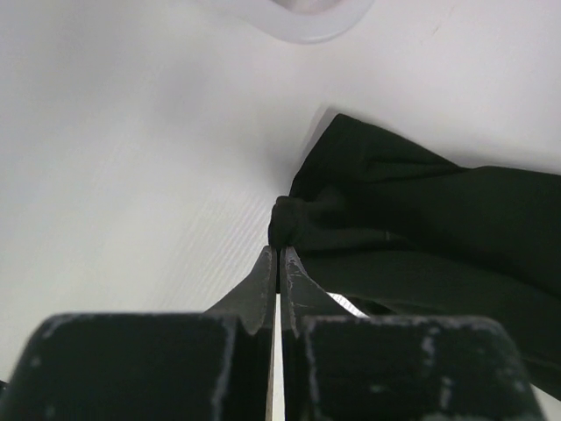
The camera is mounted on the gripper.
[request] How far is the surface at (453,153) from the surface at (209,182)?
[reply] 8 inches.
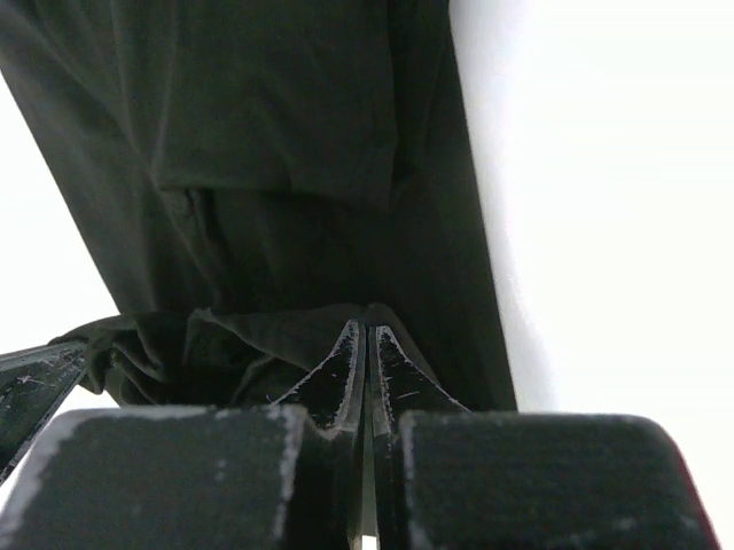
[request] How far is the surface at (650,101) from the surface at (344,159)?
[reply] 5 inches.
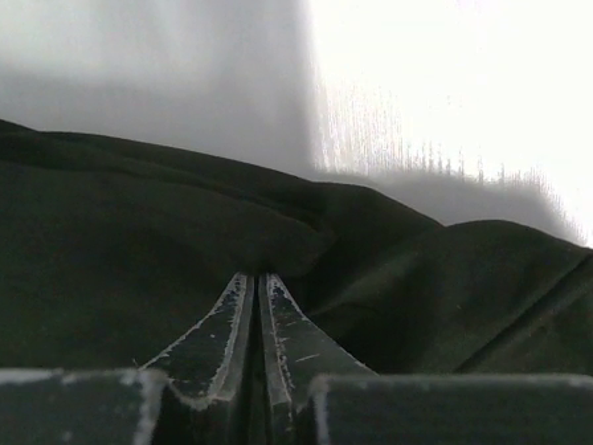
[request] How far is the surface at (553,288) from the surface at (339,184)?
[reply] 3 inches.
